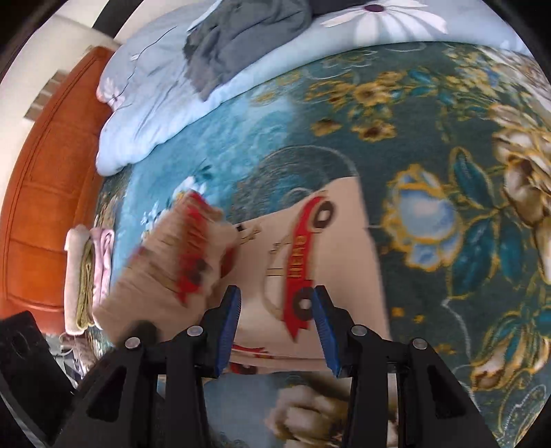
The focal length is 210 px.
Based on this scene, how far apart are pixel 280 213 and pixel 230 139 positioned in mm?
171

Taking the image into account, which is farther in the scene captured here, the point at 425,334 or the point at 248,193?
the point at 248,193

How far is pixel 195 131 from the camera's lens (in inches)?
14.47

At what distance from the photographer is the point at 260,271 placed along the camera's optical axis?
0.188 meters

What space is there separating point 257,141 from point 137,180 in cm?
44.5

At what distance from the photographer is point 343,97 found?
20.0 centimetres

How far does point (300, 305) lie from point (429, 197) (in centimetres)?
13.9

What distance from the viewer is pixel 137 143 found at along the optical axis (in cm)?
44.8

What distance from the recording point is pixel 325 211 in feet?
0.538

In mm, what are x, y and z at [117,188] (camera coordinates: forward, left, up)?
(629, 602, 180)

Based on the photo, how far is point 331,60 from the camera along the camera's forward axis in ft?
0.725

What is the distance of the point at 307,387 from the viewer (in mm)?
155

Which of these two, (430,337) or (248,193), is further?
(248,193)

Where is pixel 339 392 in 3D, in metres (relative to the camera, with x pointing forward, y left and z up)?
(0.140, -0.057, -0.137)

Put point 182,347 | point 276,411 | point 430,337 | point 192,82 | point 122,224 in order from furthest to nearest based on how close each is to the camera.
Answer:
point 122,224
point 192,82
point 276,411
point 430,337
point 182,347

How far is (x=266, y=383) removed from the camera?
0.178m

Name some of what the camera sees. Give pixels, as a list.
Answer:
- orange wooden headboard [41,207]

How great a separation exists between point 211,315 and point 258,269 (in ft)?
0.340
